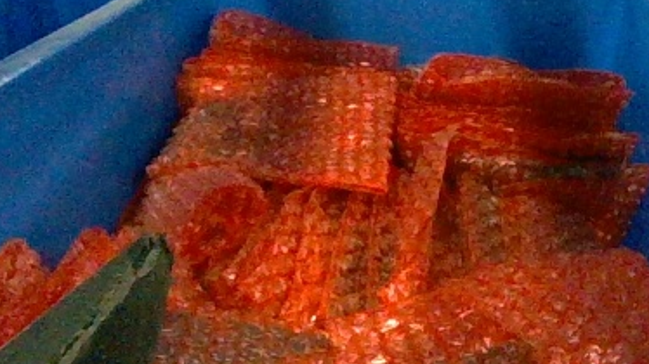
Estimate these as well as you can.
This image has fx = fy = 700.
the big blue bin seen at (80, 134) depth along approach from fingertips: 0.226 meters
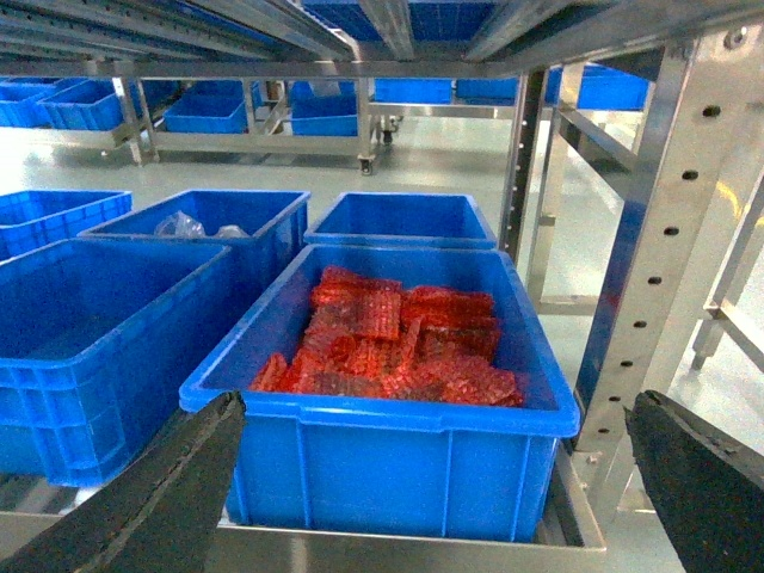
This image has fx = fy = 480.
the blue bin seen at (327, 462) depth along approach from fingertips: 0.227 meters
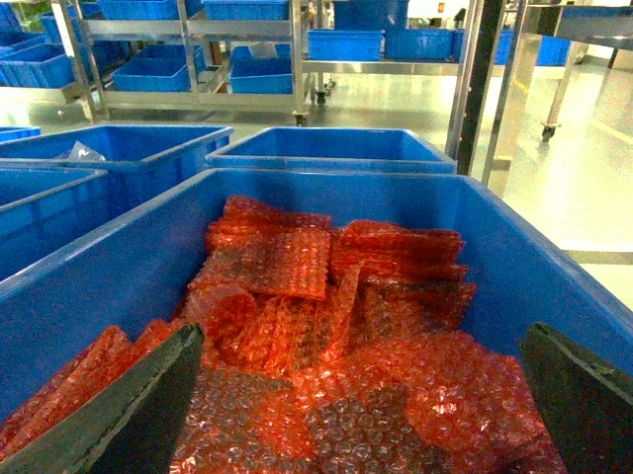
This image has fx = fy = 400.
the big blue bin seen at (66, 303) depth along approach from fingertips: 0.128 meters
